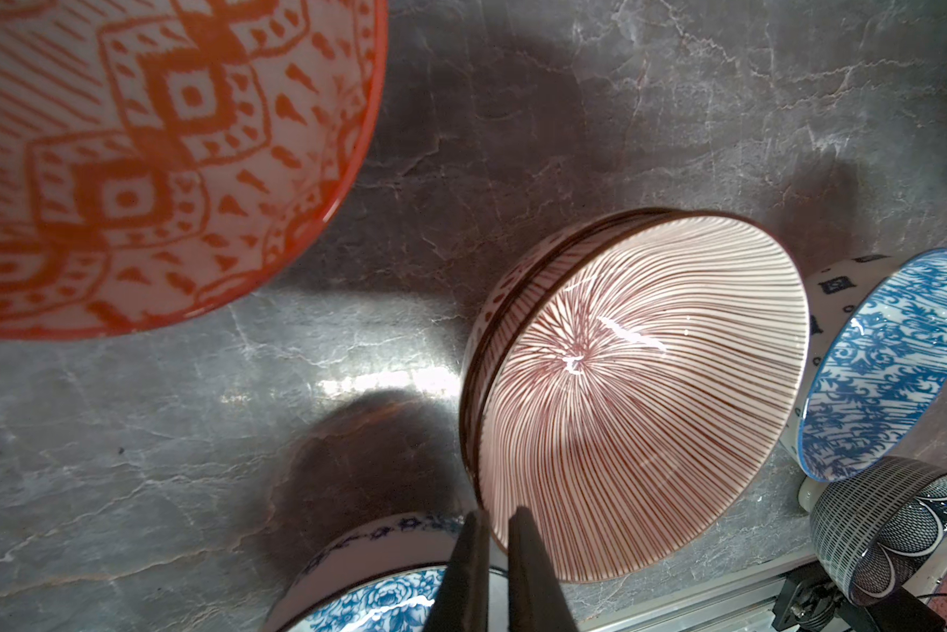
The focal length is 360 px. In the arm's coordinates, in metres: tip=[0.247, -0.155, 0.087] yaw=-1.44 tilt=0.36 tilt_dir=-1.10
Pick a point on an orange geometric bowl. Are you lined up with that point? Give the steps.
Orange geometric bowl: at (182, 119)
Where the gripper would land: (442, 382)
Error right in the image: about -0.068 m
Error up in the image: about 0.095 m
Image right, in the arm's axes = (cos(yaw), sin(yaw)) = (cos(-1.44), sin(-1.44)) = (0.130, -0.991)
Image up, in the arm's axes = (-sin(yaw), cos(yaw)) = (0.991, 0.130)
Move = error right * image right + error up * image up = -0.068 * (0.130, -0.991) + 0.095 * (0.991, 0.130) = (0.085, 0.080) m
Target = tip + move = (0.247, -0.155) + (0.085, 0.080) = (0.332, -0.075) m
Length of the move = sqrt(0.085^2 + 0.080^2) = 0.117 m
Lined up (within 0.02 m)? 0.117 >= 0.02, so no
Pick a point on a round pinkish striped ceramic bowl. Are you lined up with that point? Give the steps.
Round pinkish striped ceramic bowl: at (630, 422)
Where the gripper would land: (442, 382)
Error right in the image: about 0.070 m
Error up in the image: about -0.009 m
Image right, in the arm's axes = (cos(yaw), sin(yaw)) = (cos(-1.44), sin(-1.44)) = (0.130, -0.991)
Image up, in the arm's axes = (-sin(yaw), cos(yaw)) = (0.991, 0.130)
Move = error right * image right + error up * image up = 0.070 * (0.130, -0.991) + (-0.009) * (0.991, 0.130) = (0.000, -0.071) m
Target = tip + move = (0.247, -0.155) + (0.000, -0.071) = (0.247, -0.226) m
Length of the move = sqrt(0.000^2 + (-0.071)^2) = 0.071 m
Lined up (within 0.02 m)? 0.071 >= 0.02, so no
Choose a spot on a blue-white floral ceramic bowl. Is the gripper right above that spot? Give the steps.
Blue-white floral ceramic bowl: at (892, 308)
Where the gripper would land: (442, 382)
Error right in the image: about 0.253 m
Error up in the image: about 0.014 m
Image right, in the arm's axes = (cos(yaw), sin(yaw)) = (cos(-1.44), sin(-1.44)) = (0.130, -0.991)
Image up, in the arm's axes = (-sin(yaw), cos(yaw)) = (0.991, 0.130)
Move = error right * image right + error up * image up = 0.253 * (0.130, -0.991) + 0.014 * (0.991, 0.130) = (0.047, -0.249) m
Target = tip + move = (0.247, -0.155) + (0.047, -0.249) = (0.294, -0.404) m
Length of the move = sqrt(0.047^2 + (-0.249)^2) = 0.253 m
Lined up (within 0.02 m)? 0.253 >= 0.02, so no
